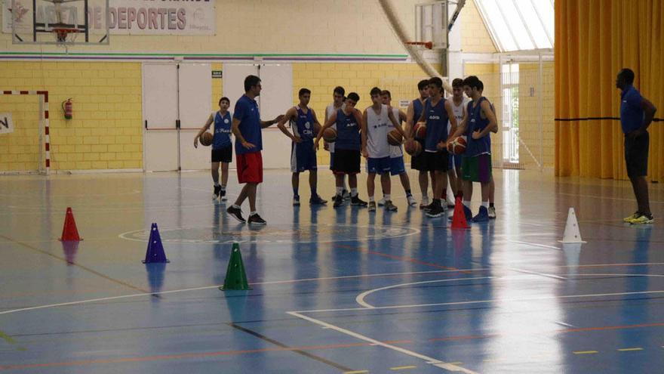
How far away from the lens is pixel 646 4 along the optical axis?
23.0 m

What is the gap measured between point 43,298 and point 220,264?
2225mm

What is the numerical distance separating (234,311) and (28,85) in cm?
2241

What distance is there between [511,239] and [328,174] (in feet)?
52.5

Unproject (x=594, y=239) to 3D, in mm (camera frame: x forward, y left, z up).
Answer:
(12008, -3051, -606)

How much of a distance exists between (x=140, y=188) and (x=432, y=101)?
9.45m

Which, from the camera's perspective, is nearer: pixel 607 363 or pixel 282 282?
pixel 607 363

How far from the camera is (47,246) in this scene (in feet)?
38.4

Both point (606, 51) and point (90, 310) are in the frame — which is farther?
point (606, 51)

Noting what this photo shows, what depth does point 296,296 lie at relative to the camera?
8094 millimetres

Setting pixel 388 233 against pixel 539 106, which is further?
pixel 539 106

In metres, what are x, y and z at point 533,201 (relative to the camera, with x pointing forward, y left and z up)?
(17.91, -3.49, -0.25)

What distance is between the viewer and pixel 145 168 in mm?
29625

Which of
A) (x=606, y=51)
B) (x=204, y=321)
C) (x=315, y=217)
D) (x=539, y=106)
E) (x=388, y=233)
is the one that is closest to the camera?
(x=204, y=321)

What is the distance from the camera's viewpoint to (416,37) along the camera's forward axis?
3048 cm

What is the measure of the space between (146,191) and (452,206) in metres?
7.61

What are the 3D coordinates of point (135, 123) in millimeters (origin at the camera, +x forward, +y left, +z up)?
(29328, 5586, 1801)

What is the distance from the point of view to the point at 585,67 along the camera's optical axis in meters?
25.6

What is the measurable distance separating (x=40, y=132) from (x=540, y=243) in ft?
64.9

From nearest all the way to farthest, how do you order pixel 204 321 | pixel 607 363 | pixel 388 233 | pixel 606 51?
pixel 607 363 → pixel 204 321 → pixel 388 233 → pixel 606 51

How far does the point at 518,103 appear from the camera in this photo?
30828 mm

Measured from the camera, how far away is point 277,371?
18.4 feet

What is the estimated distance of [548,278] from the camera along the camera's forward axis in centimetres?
895
